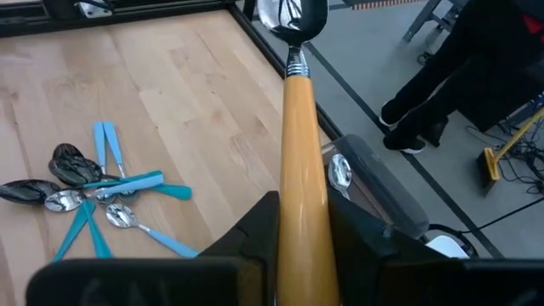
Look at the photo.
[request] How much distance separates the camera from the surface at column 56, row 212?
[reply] about 384 millimeters
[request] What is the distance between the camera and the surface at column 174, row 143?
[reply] about 487 millimeters
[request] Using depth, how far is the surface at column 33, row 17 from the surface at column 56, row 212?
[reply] about 415 millimeters
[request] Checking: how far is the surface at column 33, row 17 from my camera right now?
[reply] about 535 millimeters
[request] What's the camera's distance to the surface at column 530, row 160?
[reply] about 2047 millimeters
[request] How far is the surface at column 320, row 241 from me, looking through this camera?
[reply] about 83 millimeters
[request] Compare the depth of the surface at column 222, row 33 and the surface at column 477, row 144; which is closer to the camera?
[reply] the surface at column 222, row 33
